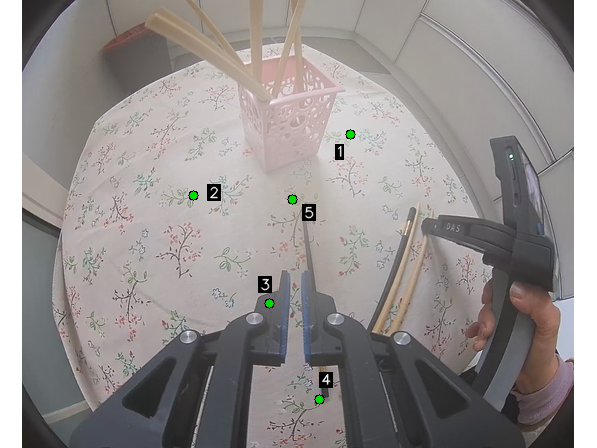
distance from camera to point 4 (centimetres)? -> Depth: 16.2 centimetres.
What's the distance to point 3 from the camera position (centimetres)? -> Point 3 sits about 8.9 centimetres away.
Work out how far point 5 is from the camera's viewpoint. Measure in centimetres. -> 22.4 centimetres, roughly.
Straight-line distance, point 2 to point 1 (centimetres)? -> Somewhere around 21.2 centimetres.
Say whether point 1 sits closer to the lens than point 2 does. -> No.
